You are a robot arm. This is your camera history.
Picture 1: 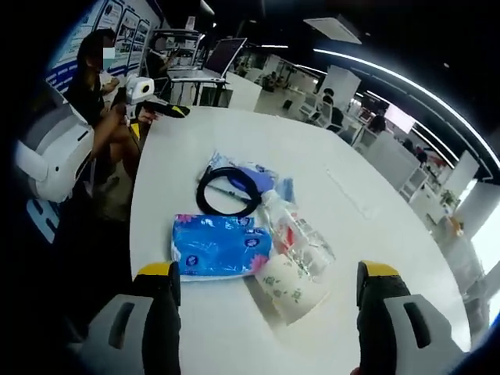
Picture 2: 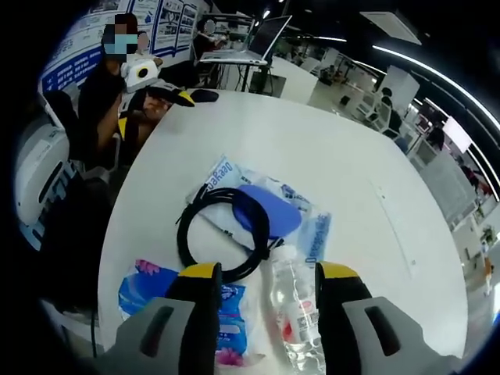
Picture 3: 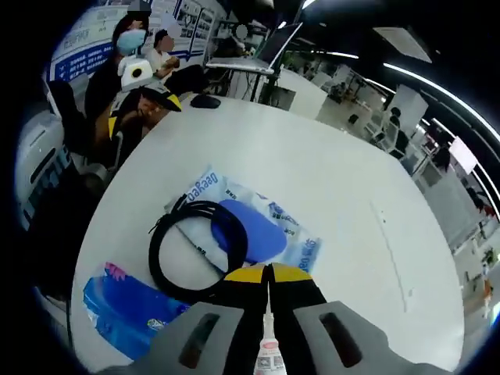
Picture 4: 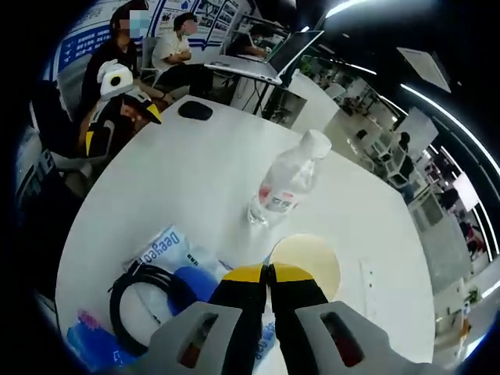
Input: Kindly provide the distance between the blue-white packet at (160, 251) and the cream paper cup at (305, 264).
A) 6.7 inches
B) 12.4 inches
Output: A
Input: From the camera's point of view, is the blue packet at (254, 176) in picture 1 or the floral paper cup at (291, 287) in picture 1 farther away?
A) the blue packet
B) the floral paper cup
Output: A
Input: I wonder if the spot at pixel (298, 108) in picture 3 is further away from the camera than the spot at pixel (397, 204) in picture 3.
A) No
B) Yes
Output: B
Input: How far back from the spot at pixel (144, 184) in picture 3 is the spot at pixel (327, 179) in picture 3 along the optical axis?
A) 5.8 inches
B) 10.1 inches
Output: A
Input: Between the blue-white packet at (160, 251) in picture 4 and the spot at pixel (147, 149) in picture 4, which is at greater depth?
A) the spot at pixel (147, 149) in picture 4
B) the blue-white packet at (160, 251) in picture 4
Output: A
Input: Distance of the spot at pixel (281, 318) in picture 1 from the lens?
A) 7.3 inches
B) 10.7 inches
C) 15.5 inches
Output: A
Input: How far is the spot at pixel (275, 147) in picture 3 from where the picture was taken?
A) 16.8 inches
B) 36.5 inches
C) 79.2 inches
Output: A
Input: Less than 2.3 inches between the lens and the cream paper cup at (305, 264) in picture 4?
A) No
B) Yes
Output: A
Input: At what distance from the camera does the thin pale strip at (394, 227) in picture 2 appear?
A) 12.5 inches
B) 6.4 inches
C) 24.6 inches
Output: A
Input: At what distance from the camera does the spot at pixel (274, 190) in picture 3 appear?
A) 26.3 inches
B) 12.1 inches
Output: B
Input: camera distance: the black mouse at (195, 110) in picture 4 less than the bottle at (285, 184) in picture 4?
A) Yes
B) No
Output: B
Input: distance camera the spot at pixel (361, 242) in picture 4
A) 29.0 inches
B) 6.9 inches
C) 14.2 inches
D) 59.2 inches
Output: C
